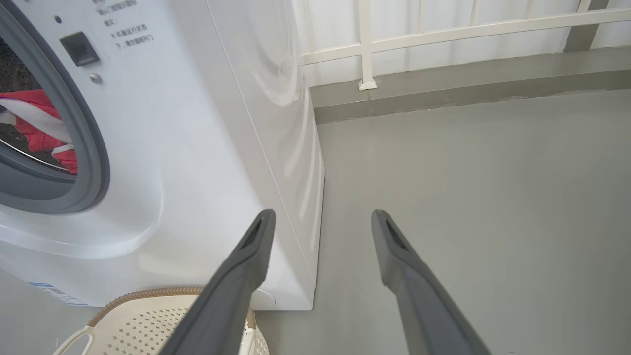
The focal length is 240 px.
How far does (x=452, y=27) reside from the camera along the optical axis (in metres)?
0.844

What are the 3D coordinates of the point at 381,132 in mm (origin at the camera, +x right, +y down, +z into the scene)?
(233, -156, 827)

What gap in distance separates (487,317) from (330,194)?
40.2 centimetres

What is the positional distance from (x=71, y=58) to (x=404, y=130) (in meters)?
0.808

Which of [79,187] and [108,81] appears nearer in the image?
[108,81]

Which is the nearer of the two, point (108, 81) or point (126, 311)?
point (108, 81)

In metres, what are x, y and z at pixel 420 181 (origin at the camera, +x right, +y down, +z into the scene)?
(0.276, 0.009, 0.621)

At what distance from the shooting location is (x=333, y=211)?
23.64 inches

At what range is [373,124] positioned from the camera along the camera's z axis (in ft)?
2.899

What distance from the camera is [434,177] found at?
625 mm

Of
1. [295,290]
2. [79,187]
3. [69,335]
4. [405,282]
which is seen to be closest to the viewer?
[405,282]

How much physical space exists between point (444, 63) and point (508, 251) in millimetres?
849

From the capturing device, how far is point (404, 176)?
647 millimetres

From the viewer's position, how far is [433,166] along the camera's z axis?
655mm

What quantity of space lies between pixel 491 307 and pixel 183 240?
475 mm

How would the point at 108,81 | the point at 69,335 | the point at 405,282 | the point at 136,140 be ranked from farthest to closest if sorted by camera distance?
the point at 69,335
the point at 136,140
the point at 108,81
the point at 405,282

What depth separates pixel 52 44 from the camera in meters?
0.165

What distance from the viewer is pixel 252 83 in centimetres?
23.7

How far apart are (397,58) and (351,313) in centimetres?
97.9

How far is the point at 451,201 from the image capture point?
55.3 cm

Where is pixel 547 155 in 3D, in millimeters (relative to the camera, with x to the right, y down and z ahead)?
(606, -61, 599)

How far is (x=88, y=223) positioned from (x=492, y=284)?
0.632 meters

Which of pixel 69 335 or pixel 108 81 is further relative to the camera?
pixel 69 335
